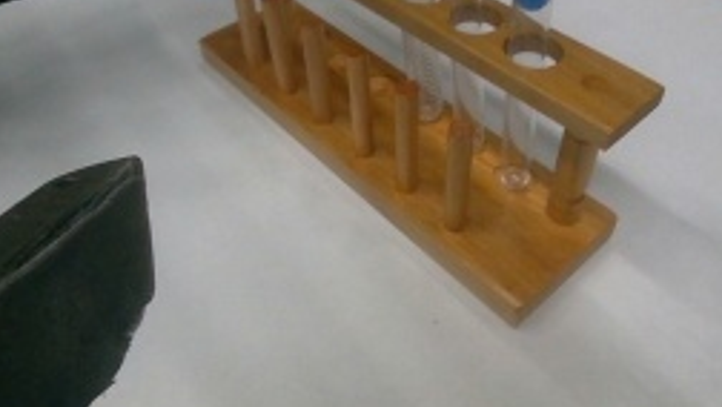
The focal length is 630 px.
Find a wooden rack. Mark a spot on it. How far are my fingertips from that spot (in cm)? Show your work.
Where the fingertips would meet: pixel (437, 181), depth ≈ 11.2 cm
Wooden rack: pixel (508, 239), depth ≈ 25.9 cm
Ahead = object depth - fingertip depth = 25.9 - 11.2 = 14.7 cm
Right of the fingertips ≈ 4.1 cm
Down from the fingertips ≈ 3.3 cm
Total distance = sqrt(ahead^2 + right^2 + down^2) = sqrt(14.7^2 + 4.1^2 + 3.3^2) = 15.6 cm
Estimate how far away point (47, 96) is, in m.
0.354
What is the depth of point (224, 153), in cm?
31.9
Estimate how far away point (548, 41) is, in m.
0.239
